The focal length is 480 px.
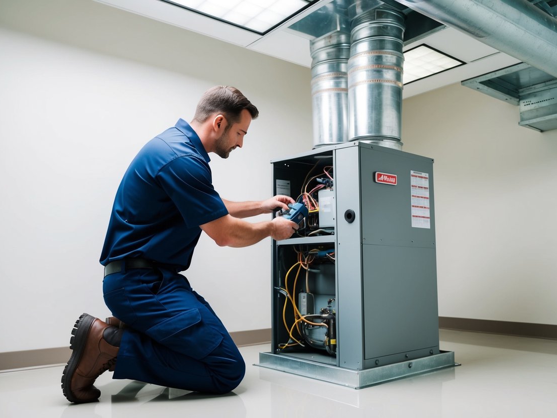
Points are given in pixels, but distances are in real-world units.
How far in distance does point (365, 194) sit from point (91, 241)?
167 cm

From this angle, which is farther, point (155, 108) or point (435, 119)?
point (435, 119)

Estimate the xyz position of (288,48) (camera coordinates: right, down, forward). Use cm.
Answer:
(6, -103, 307)

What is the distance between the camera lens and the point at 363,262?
2.10 meters

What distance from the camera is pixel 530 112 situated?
344 cm

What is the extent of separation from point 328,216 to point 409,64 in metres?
1.61

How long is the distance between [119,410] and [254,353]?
136 centimetres

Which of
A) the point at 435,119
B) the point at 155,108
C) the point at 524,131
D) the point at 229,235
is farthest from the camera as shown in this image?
the point at 435,119

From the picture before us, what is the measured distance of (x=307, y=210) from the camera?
2.17 metres

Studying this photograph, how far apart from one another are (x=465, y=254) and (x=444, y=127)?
3.82 ft

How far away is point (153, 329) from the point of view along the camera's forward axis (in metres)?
1.79

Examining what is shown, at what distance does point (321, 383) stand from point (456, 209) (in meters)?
2.61

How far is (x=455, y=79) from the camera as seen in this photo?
3.55 metres

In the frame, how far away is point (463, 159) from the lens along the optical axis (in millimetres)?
4154

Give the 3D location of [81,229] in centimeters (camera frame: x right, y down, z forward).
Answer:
(-115, 12, 280)

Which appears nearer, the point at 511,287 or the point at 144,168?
the point at 144,168

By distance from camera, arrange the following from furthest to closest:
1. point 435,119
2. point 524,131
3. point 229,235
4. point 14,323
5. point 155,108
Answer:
1. point 435,119
2. point 524,131
3. point 155,108
4. point 14,323
5. point 229,235

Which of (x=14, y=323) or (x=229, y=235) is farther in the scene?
(x=14, y=323)

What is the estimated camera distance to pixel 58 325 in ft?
8.74

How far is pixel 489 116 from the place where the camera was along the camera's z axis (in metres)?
3.98

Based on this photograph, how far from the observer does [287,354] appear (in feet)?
7.94

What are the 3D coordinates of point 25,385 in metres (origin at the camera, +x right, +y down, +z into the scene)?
(-1.15, 0.80, 2.18)

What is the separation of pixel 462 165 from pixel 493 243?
2.43 feet
